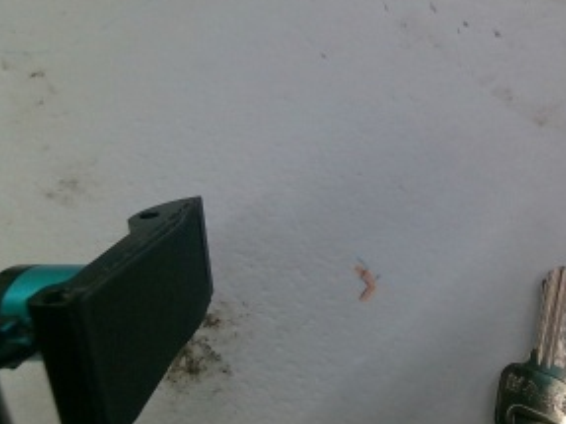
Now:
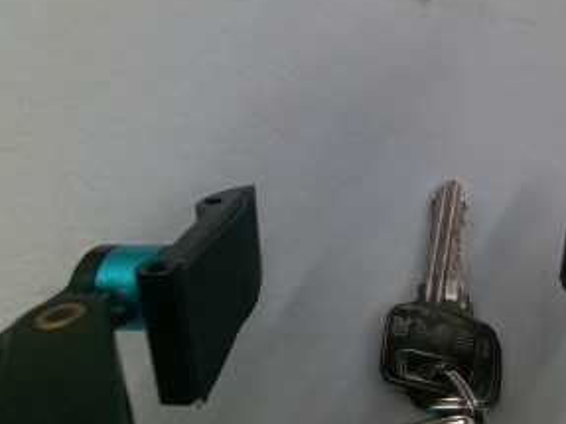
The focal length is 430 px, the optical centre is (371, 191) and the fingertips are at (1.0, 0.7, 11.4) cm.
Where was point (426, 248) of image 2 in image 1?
[537, 320]
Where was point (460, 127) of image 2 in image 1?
out of view
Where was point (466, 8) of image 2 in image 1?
out of view
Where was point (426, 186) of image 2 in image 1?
[536, 269]
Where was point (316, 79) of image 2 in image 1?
[450, 167]
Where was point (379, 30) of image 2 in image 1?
[503, 139]
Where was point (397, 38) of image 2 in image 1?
[517, 147]
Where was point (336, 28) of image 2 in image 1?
[469, 131]
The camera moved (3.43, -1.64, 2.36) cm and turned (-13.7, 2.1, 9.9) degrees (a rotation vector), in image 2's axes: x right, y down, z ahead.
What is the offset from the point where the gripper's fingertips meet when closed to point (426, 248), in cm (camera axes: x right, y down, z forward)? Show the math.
In image 1: (537, 320)
Lens distortion: small
With the camera's turn undone = (537, 320) rotated by (13.7, -2.1, -9.9) degrees = (524, 186)
Parallax in x = 524 - 426 = 98 px
Pixels from centre = 524 - 371 = 153 px
Depth = (focal length × move right - pixels from centre × move ahead) / parallax = (430 × 3.43 - 153 × 2.36) / 98 = (1474.9 - 361.08) / 98 = 1113.82 / 98 = 11.4 cm
Right of the camera = (x - centre x) × depth / focal length = (426 - 371) × 11.4 / 430 = 1.5 cm
Down from the camera = (y - centre y) × depth / focal length = (248 - 191) × 11.4 / 430 = 1.5 cm
Offset = (right, down, depth) - fingertips = (1.5, 1.5, 11.4) - (1.0, 0.7, 11.4) = (0.5, 0.8, 0.0) cm
Is that point where the fingertips would close? yes
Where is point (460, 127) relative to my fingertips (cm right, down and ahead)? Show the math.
In image 1: out of view, so can't triangulate
Depth by eye ≈ 12.3 cm
Right of the camera = (x - centre x) × depth / focal length = (460 - 371) × 12.3 / 430 = 2.5 cm
Down from the camera = (y - centre y) × depth / focal length = (127 - 191) × 12.3 / 430 = -1.8 cm
Offset = (right, down, depth) - fingertips = (2.5, -1.8, 12.3) - (1.0, 0.7, 11.4) = (1.5, -2.5, 0.9) cm
Is that point where the fingertips would close? no
